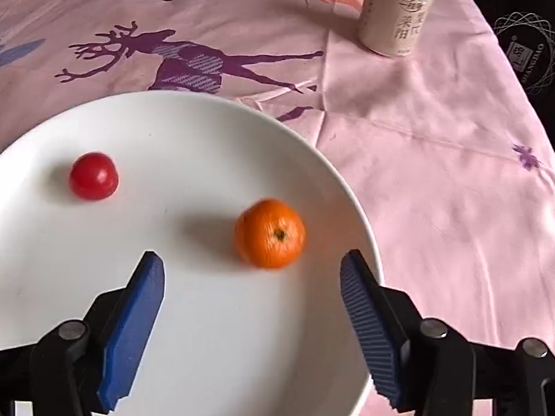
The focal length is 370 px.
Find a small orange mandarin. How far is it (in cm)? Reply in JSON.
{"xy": [270, 234], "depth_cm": 18.8}
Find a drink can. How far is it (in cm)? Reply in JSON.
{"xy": [395, 16], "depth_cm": 30.4}
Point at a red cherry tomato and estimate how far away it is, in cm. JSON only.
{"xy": [93, 176], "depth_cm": 20.4}
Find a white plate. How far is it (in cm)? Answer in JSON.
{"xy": [200, 402], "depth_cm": 15.7}
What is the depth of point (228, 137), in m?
0.238
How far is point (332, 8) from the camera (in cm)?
39.1
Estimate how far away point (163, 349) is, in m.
0.173
